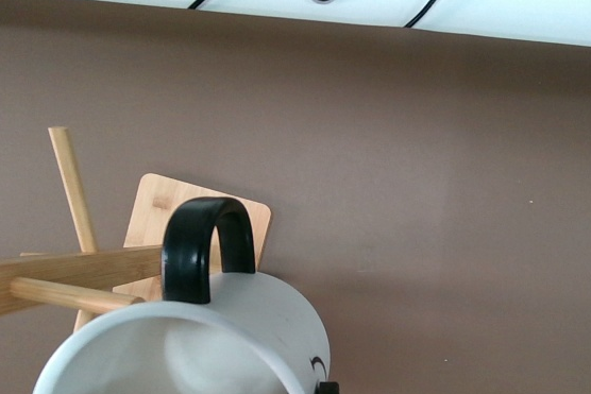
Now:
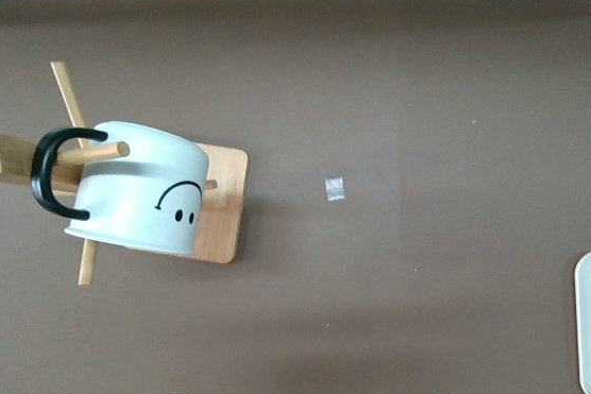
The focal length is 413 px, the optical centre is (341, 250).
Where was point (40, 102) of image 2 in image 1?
[34, 120]
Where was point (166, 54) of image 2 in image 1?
[188, 82]
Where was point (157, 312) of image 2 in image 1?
hidden
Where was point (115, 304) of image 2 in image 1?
hidden
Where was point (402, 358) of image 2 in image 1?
out of view
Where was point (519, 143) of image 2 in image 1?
[578, 231]
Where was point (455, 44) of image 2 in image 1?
[521, 111]
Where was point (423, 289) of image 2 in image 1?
[452, 382]
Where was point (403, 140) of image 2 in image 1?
[449, 213]
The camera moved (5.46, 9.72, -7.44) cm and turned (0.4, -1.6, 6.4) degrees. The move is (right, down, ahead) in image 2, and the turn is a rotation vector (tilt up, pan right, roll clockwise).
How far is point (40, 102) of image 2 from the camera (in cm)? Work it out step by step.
In image 1: (34, 120)
Lens distortion: small
With the camera's turn undone = (34, 120) rotated by (-0.4, 1.6, -6.4) degrees = (40, 159)
Shift in y = 159 - 102 = 57 px
Pixels from centre = 159 - 250 = -91 px
Depth = (focal length × move down - pixels from centre × move ahead) / shift = (413 × 9.72 - (-91) × (-7.44)) / 57 = (4014.36 - 677.04) / 57 = 3337.32 / 57 = 58.5 cm
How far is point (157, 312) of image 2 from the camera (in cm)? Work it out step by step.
In image 1: hidden, so can't triangulate
Estimated depth ≈ 58.5 cm
